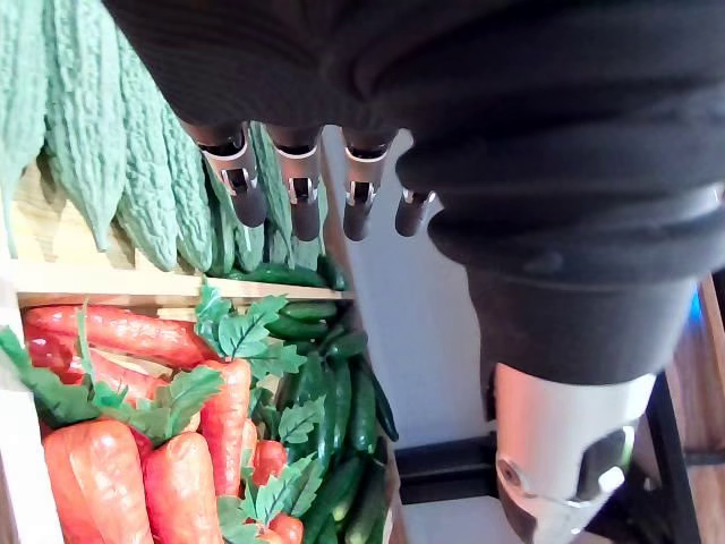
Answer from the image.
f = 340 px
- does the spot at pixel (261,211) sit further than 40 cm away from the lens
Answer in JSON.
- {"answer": false}
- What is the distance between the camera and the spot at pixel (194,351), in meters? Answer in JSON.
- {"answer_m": 0.246}
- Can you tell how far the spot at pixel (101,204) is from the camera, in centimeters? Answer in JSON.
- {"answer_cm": 19.7}
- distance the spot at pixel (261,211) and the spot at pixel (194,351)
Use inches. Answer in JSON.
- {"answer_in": 5.3}
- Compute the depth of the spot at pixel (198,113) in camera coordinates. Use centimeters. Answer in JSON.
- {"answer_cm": 9.0}
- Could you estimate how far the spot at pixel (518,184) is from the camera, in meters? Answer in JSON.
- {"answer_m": 0.052}
